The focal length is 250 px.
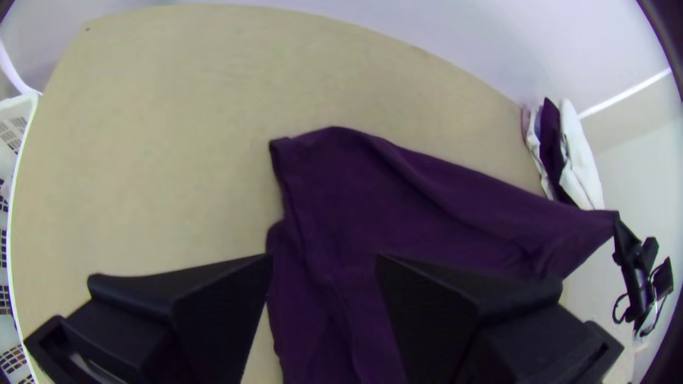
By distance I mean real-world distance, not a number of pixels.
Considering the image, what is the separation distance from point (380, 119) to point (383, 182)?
0.267 ft

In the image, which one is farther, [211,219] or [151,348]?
[211,219]

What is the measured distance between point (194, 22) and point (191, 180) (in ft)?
0.74

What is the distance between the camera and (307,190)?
0.23 metres

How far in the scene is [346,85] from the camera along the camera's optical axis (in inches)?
10.93

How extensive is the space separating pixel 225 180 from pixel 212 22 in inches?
8.86

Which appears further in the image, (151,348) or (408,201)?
(408,201)

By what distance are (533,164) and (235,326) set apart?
0.64 metres

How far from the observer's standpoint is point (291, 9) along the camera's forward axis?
11.14 inches

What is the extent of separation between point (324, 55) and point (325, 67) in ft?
0.08

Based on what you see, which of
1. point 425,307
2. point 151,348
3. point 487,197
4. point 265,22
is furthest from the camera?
point 487,197

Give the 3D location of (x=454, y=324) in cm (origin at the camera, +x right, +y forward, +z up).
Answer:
(3.3, 5.0, -3.2)

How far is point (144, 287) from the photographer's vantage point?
0.149ft

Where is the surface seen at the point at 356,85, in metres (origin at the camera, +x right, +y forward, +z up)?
(0.040, 0.282, 0.138)

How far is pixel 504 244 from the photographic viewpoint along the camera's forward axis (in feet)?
1.01

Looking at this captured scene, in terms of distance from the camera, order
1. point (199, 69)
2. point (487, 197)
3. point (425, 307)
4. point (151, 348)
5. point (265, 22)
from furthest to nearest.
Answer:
point (487, 197)
point (265, 22)
point (199, 69)
point (425, 307)
point (151, 348)

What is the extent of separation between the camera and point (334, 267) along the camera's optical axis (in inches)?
8.53

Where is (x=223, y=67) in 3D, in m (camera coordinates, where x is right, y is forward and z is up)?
(-0.114, 0.232, 0.146)

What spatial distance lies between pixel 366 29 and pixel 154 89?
31.3 cm

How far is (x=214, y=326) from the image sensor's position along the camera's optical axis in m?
0.06

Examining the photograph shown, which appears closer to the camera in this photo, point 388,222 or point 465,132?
point 388,222

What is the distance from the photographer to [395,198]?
0.26m

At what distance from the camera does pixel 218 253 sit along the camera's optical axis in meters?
0.20
